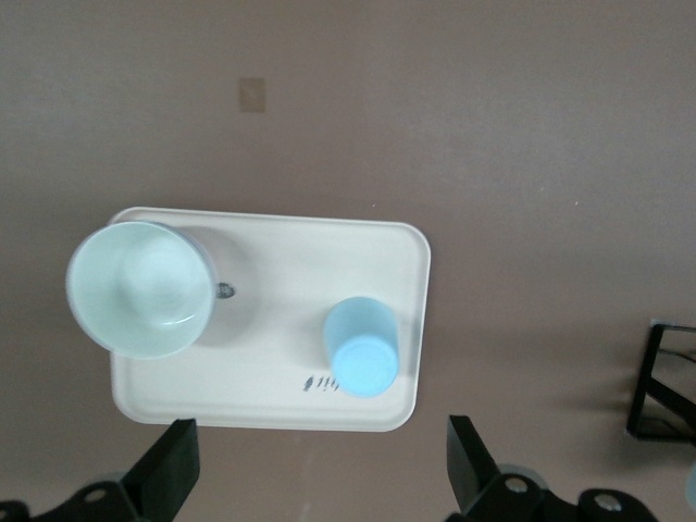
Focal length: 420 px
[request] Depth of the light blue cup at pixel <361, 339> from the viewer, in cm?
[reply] That's 34.2 centimetres.
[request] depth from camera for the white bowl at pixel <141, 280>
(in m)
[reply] The camera is 0.384 metres from the white bowl at pixel <141, 280>.
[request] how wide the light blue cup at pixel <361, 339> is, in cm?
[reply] Approximately 6.0 centimetres.
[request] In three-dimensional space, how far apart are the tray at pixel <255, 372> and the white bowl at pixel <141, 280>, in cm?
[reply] Roughly 14.2 centimetres in a straight line.
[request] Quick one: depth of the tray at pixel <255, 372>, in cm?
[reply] Close to 43.0 centimetres.
